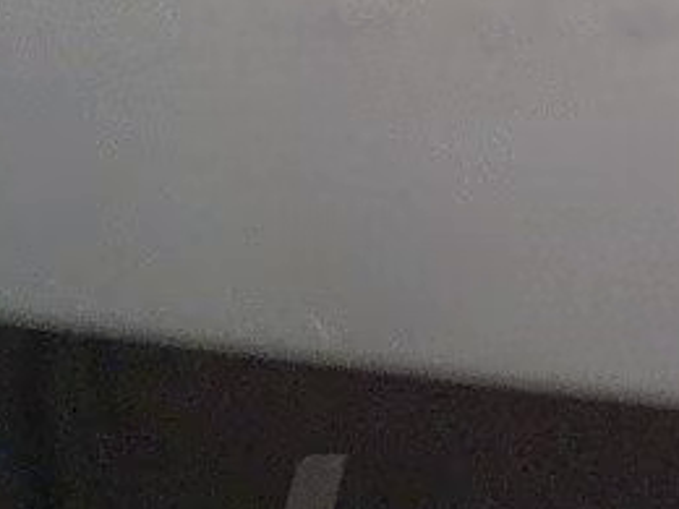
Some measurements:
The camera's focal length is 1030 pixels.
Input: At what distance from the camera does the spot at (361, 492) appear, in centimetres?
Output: 41.2
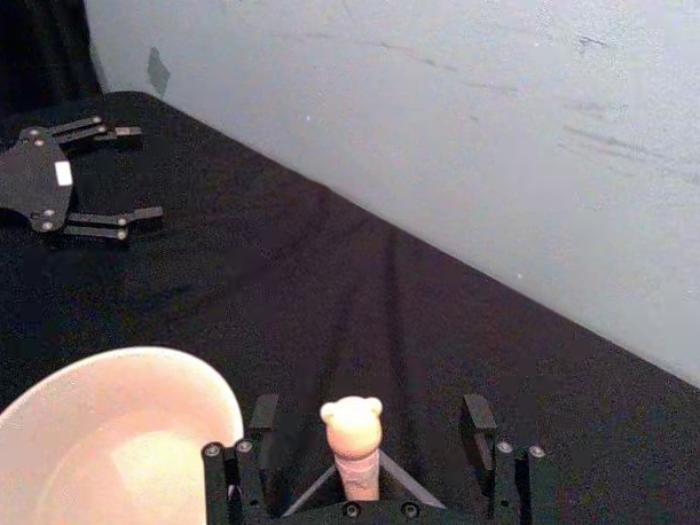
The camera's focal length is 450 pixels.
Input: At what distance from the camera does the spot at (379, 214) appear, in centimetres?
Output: 52.3
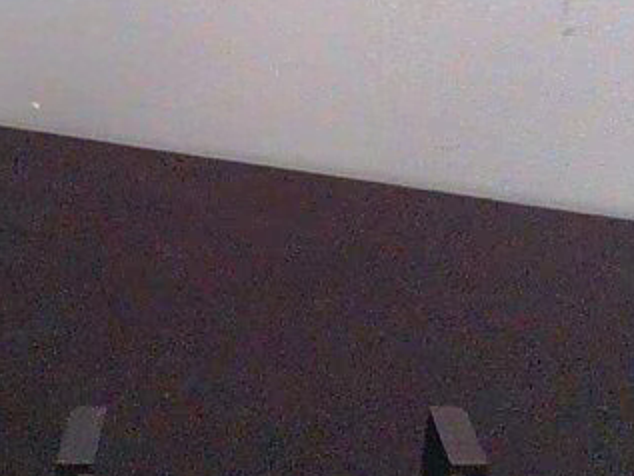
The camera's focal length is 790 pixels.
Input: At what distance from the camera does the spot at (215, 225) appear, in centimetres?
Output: 36.9
